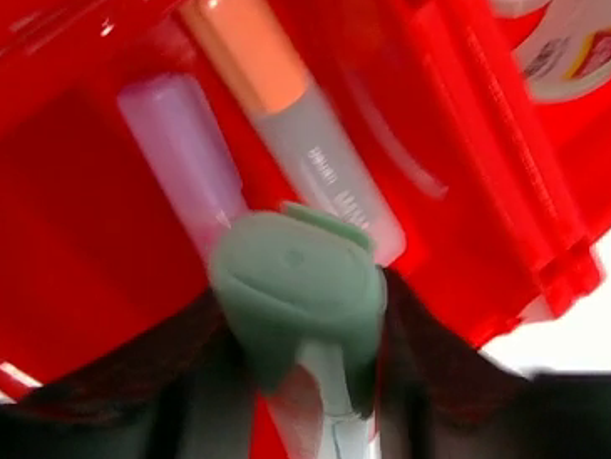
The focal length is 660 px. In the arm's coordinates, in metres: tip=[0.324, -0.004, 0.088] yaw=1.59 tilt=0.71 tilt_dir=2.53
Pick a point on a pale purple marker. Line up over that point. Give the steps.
Pale purple marker: at (168, 116)
Going straight down, the gripper lands at: (238, 205)
Offset right in the image ≈ -0.018 m
Offset up in the image ≈ 0.028 m
Image right, in the arm's axes = (cos(yaw), sin(yaw)) = (cos(1.59), sin(1.59)) = (-0.019, 1.000)
Image up, in the arm's axes = (-sin(yaw), cos(yaw)) = (-1.000, -0.019)
Move = offset right × image right + offset up × image up = -0.018 × (-0.019, 1.000) + 0.028 × (-1.000, -0.019) = (-0.028, -0.019) m
Target = tip + move = (0.324, -0.004) + (-0.028, -0.019) = (0.296, -0.023) m
Distance to move = √((-0.028)² + (-0.019)²) = 0.034 m
Lined up before the move (within 0.02 m)? 0.034 ≥ 0.02, so no
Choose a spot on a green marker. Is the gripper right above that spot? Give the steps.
Green marker: at (298, 283)
Going straight down, the gripper lands at: (238, 205)
Offset right in the image ≈ -0.022 m (measured parallel to the ground, though from here the point appears right of the landing spot)
Offset up in the image ≈ 0.020 m (measured parallel to the ground, though from here the point appears below the landing spot)
Image right, in the arm's axes = (cos(yaw), sin(yaw)) = (cos(1.59), sin(1.59)) = (-0.019, 1.000)
Image up, in the arm's axes = (-sin(yaw), cos(yaw)) = (-1.000, -0.019)
Move = offset right × image right + offset up × image up = -0.022 × (-0.019, 1.000) + 0.020 × (-1.000, -0.019) = (-0.020, -0.022) m
Target = tip + move = (0.324, -0.004) + (-0.020, -0.022) = (0.304, -0.026) m
Distance to move = √((-0.020)² + (-0.022)²) = 0.030 m
Lined up (within 0.02 m)? 0.030 ≥ 0.02, so no
